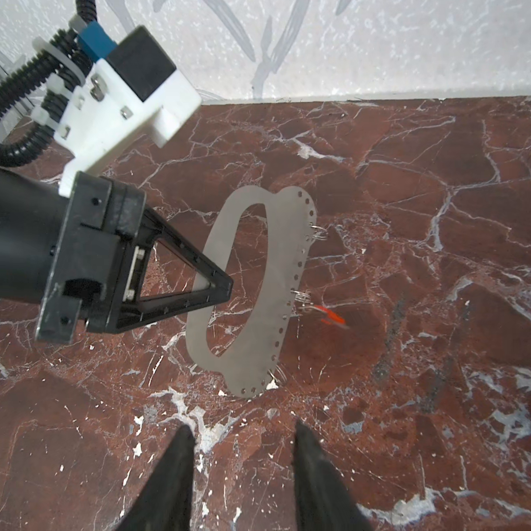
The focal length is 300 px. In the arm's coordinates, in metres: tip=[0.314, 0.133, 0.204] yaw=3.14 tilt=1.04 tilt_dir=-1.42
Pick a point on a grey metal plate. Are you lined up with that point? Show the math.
Grey metal plate: pixel (246, 363)
Spot straight below the gripper: (296, 455)
Gap right in the image ≈ -0.042 m
Gap up in the image ≈ 0.075 m
Image right, in the arm's axes = (cos(yaw), sin(yaw)) = (cos(3.14), sin(3.14)) = (-1.000, 0.002)
Image up, in the arm's axes = (-sin(yaw), cos(yaw)) = (-0.002, -1.000)
Move = gap right · image right + gap up · image up = -0.042 · (-1.000, 0.002) + 0.075 · (-0.002, -1.000) = (0.042, -0.075) m
New position = tip + move = (0.314, 0.133) + (0.042, -0.075) = (0.356, 0.058) m
Distance to move = √(0.042² + (-0.075)²) = 0.086 m
Lined up (within 0.02 m)? 0.086 ≥ 0.02, so no
